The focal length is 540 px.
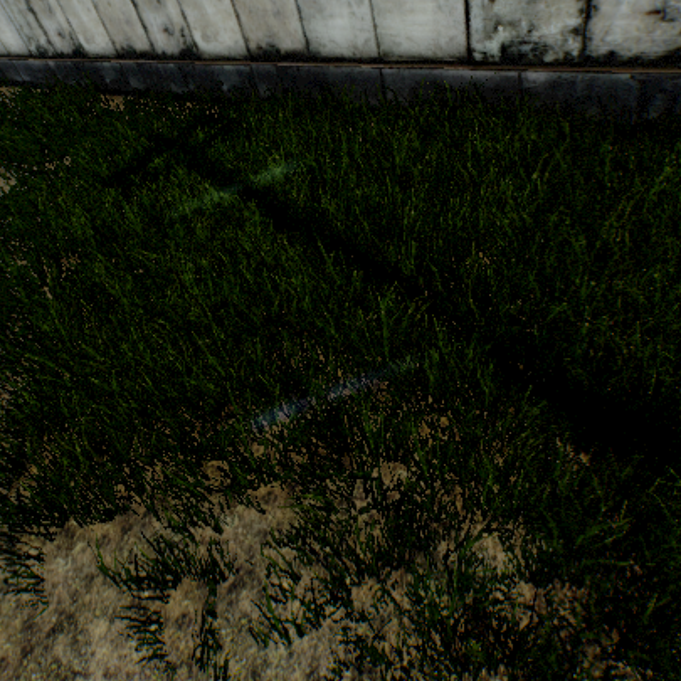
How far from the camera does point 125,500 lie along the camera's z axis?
15.0 feet

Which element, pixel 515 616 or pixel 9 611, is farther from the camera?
pixel 9 611

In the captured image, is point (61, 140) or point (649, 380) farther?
point (61, 140)

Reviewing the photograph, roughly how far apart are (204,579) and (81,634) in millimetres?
975

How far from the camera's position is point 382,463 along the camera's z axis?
4.31 metres

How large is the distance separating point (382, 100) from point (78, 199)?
4.73 m

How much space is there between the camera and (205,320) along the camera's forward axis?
524 centimetres

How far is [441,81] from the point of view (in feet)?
21.9

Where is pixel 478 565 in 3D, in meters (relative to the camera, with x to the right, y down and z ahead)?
(0.81, 1.35, 3.62)

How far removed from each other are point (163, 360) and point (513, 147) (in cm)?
448

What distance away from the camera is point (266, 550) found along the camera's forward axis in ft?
13.5

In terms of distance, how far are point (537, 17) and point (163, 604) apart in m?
6.48

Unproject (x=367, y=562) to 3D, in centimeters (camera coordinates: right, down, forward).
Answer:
(15, 148, 393)

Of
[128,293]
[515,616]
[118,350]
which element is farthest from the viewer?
[128,293]

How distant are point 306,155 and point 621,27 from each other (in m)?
3.44

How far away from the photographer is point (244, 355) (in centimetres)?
493

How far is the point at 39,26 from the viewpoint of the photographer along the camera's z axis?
34.4 feet

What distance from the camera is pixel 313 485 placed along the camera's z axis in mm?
4234

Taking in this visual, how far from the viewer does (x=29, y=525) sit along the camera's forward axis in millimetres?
4480

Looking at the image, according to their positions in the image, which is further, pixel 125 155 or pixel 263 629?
pixel 125 155

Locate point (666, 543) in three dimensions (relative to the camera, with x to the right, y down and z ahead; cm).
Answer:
(174, 107, 332)

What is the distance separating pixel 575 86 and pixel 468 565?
5093mm

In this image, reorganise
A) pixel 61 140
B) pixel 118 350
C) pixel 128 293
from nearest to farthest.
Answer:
1. pixel 118 350
2. pixel 128 293
3. pixel 61 140
